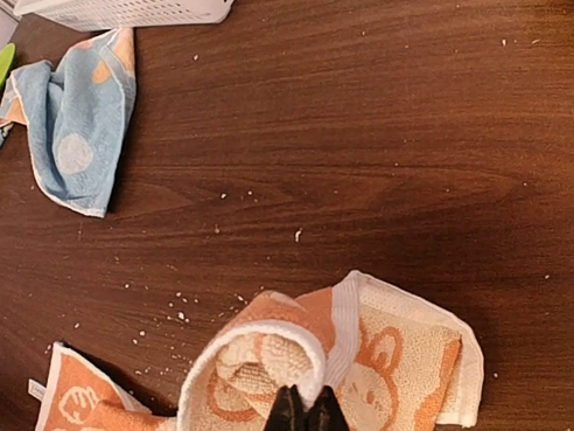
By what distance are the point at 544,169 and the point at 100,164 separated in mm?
364

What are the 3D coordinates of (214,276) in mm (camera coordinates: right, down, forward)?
(-50, 42, 266)

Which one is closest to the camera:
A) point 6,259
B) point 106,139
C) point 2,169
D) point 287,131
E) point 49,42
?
point 287,131

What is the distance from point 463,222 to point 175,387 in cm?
21.7

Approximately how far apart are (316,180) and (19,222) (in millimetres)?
365

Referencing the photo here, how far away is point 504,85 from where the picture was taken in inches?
8.68

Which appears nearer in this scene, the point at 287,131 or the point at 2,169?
the point at 287,131

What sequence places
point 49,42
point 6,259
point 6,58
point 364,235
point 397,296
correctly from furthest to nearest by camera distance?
point 6,58, point 49,42, point 6,259, point 364,235, point 397,296

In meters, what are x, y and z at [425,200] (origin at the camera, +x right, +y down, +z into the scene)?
(0.081, -0.008, 0.223)

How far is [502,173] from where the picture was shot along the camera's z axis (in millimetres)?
208

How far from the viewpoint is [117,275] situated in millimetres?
304

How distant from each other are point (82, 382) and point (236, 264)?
7.06 inches

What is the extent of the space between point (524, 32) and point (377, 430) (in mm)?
270

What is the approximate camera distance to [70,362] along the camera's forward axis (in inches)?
11.71

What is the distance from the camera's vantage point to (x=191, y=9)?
1.033ft

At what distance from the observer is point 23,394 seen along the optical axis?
317mm

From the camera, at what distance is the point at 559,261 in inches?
7.15

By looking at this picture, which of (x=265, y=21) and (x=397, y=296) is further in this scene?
(x=265, y=21)

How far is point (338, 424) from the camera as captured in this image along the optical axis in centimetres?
7.4

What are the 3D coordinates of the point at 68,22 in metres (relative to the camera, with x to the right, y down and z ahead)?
(-0.284, -0.241, 0.412)

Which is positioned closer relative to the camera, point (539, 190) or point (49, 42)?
point (539, 190)

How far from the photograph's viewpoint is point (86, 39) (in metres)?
0.459

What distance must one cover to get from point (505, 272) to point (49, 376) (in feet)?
1.236
